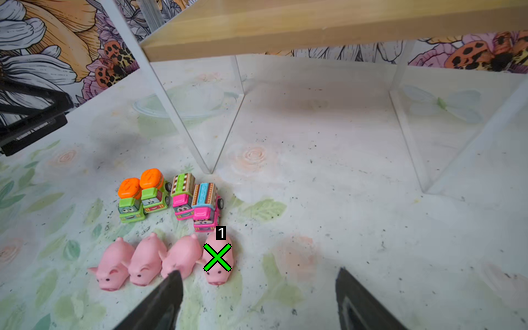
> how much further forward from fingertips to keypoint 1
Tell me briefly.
6.8 cm from the fingertips.
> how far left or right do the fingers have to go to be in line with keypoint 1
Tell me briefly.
Estimate: 3.9 cm to the left.
